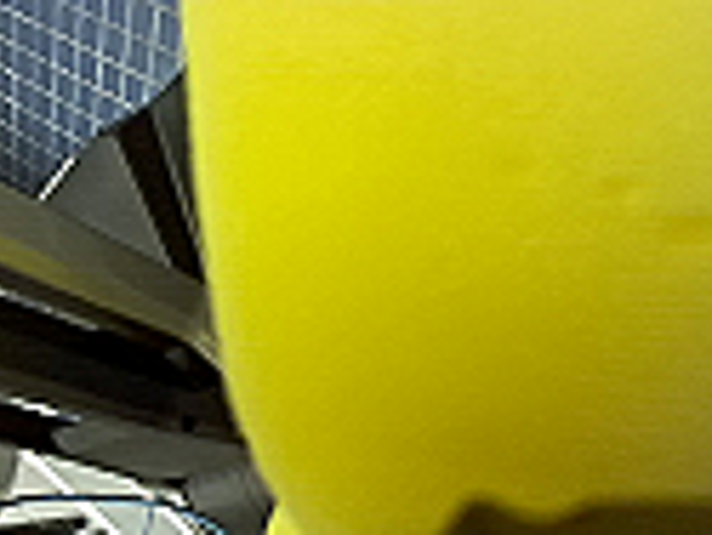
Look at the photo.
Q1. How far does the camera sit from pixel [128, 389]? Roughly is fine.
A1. 21 centimeters.

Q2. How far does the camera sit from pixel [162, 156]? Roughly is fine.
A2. 47 centimeters.

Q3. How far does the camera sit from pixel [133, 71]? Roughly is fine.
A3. 77 centimeters.

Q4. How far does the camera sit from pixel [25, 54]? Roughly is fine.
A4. 87 centimeters.

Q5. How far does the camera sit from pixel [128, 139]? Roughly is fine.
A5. 46 centimeters.

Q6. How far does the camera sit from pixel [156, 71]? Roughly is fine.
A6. 75 centimeters.

